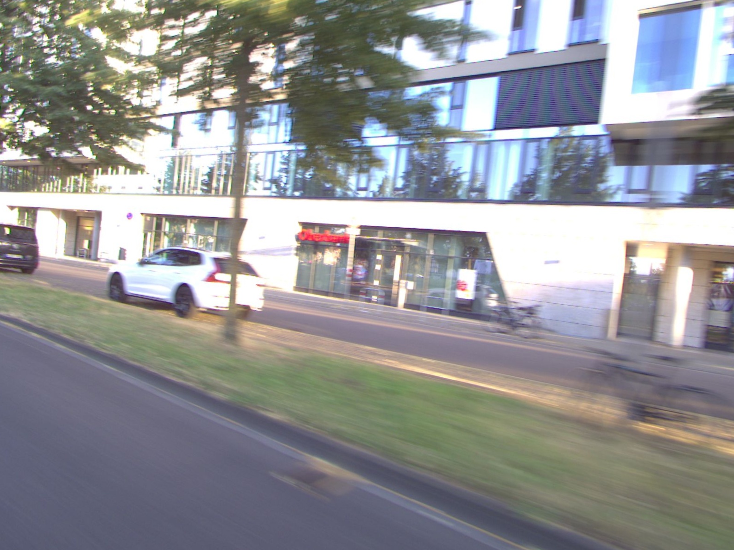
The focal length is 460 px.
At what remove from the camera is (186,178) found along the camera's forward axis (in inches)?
1167

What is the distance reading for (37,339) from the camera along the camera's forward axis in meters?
7.02

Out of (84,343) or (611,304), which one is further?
(611,304)

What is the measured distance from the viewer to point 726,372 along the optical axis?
11.2 m

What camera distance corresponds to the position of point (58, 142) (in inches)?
470

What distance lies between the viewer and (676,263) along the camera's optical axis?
54.7 feet

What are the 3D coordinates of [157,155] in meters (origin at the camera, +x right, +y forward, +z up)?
(-14.09, 31.38, 7.73)

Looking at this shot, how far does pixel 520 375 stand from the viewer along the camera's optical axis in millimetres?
8598

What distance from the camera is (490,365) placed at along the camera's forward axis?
9.47 m

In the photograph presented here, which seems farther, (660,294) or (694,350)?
(660,294)

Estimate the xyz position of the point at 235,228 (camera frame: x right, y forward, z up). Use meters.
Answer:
(-2.07, 7.32, 0.70)

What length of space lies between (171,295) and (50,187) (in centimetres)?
3580

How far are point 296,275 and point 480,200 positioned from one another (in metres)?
10.5

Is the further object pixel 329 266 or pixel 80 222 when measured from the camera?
pixel 80 222

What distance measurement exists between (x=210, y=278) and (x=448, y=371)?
583 centimetres

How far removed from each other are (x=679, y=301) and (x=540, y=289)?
15.0 feet

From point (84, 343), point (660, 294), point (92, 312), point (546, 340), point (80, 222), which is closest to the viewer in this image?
point (84, 343)

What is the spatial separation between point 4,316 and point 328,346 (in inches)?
228

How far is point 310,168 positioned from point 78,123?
884cm

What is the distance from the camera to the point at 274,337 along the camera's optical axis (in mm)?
9936

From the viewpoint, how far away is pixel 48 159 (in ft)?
44.0

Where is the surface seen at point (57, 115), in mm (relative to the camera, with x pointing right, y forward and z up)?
(-7410, 11268, 3664)

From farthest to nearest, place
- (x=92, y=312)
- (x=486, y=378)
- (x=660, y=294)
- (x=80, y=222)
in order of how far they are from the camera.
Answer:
(x=80, y=222) → (x=660, y=294) → (x=92, y=312) → (x=486, y=378)
